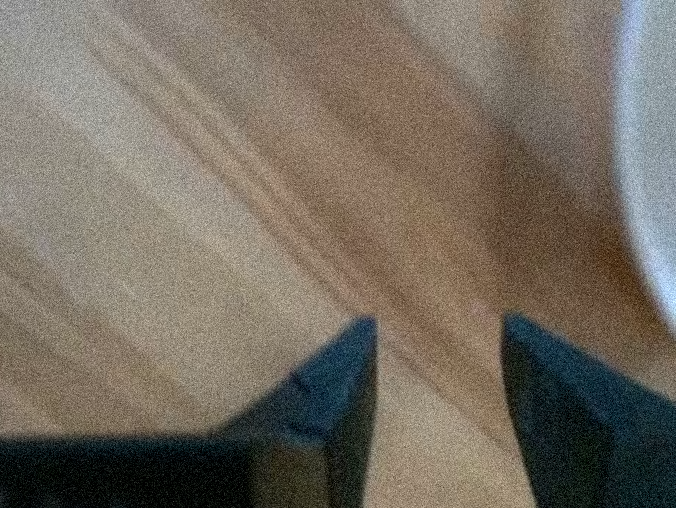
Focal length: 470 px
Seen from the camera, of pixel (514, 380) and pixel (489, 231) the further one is pixel (489, 231).
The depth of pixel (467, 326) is 5.1 inches.
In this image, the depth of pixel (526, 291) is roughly 4.9 inches.
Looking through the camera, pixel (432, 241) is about 4.9 inches away.
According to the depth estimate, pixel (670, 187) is 4.5 inches from the camera.
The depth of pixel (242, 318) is 5.3 inches.
